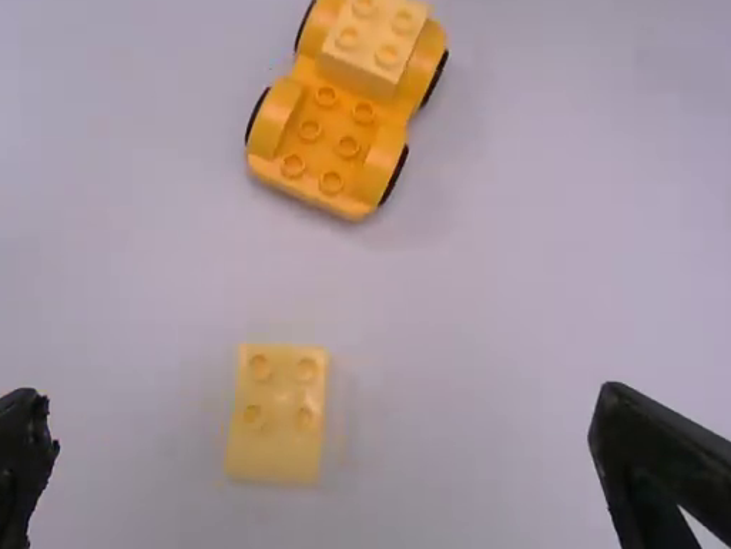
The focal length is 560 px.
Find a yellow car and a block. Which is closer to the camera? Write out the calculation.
Yellow car: pixel (325, 134), depth ≈ 21.8 cm
Block: pixel (281, 378), depth ≈ 19.3 cm
Compare the depths: 19.3 < 21.8
Answer: block
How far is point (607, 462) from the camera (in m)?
0.089
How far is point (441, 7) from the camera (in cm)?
26.3
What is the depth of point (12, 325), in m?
0.209
